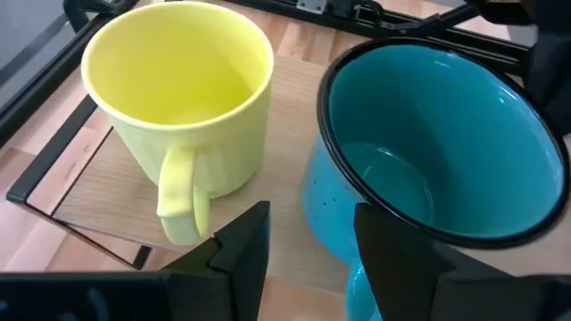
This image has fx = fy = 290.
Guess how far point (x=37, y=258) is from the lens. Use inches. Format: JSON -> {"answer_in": 12.0}
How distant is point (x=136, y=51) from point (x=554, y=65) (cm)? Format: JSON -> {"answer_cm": 21.2}
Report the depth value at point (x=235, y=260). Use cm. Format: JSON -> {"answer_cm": 6.3}
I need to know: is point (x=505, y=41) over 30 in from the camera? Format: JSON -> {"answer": false}
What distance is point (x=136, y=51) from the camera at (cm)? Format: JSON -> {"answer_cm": 15.2}
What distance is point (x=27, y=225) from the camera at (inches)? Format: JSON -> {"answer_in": 12.6}
